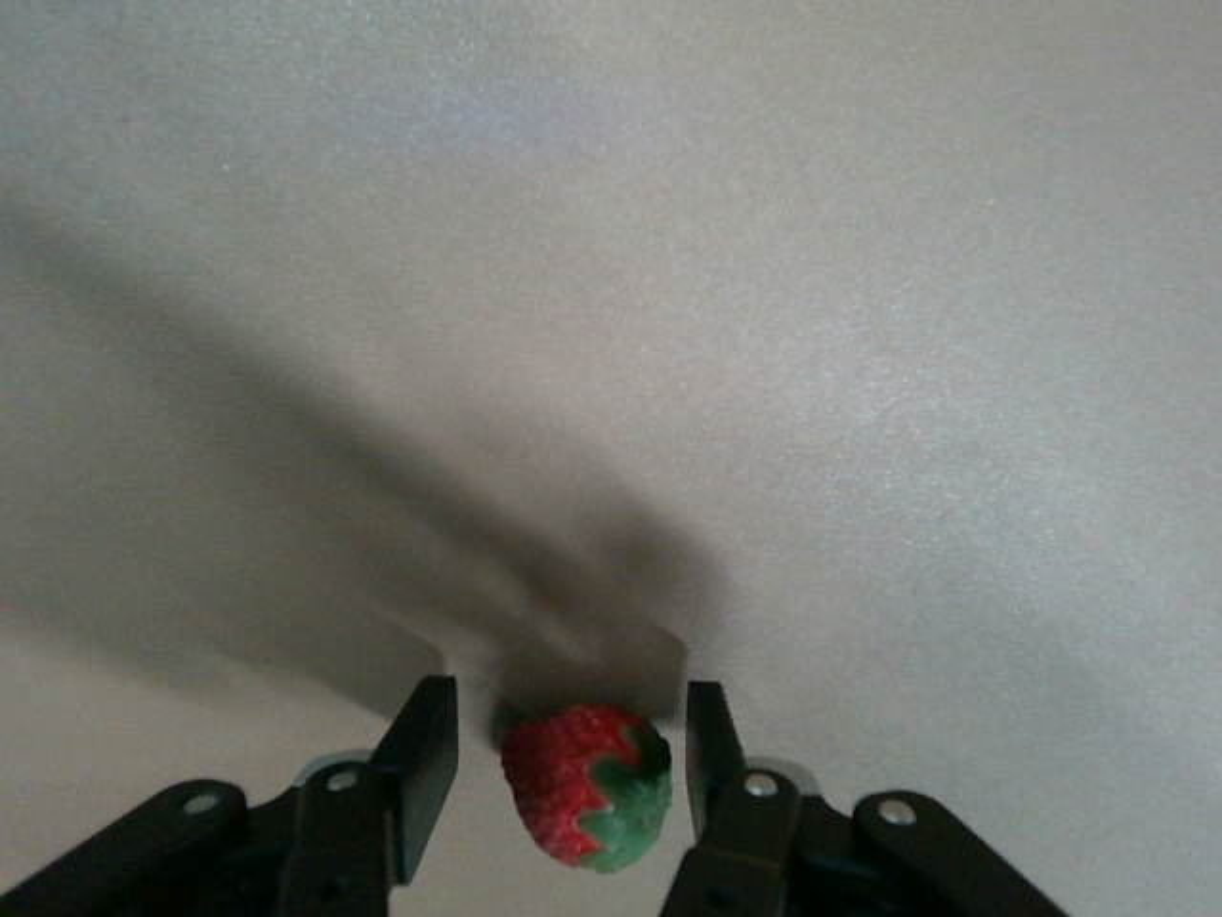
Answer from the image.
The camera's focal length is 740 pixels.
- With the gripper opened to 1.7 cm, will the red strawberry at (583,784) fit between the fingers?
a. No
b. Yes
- a
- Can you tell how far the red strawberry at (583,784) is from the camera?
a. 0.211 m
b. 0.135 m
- b
